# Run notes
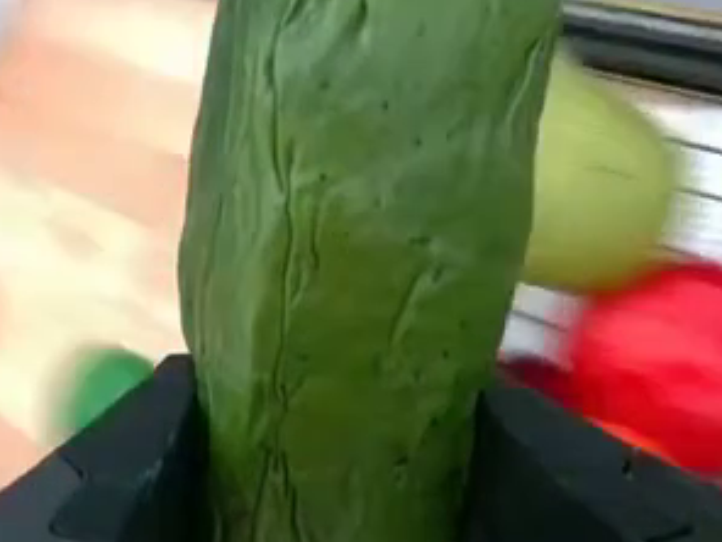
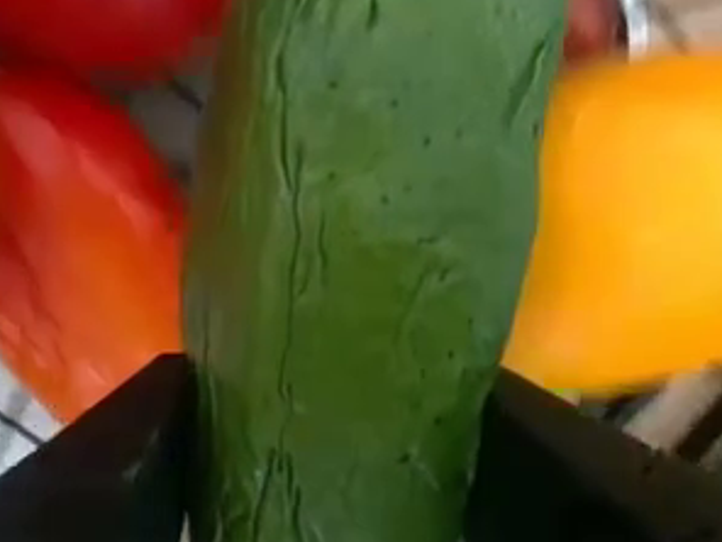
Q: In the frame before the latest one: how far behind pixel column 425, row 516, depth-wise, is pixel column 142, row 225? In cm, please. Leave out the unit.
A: 37
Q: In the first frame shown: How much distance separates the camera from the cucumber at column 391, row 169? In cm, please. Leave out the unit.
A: 8
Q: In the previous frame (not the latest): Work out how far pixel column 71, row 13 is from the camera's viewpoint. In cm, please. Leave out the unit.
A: 55
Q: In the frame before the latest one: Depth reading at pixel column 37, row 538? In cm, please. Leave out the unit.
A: 6
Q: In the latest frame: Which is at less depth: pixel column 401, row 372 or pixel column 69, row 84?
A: pixel column 401, row 372
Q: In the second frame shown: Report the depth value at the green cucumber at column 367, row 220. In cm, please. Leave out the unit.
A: 8
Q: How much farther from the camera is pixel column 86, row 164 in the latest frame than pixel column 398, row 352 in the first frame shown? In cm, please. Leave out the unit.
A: 6
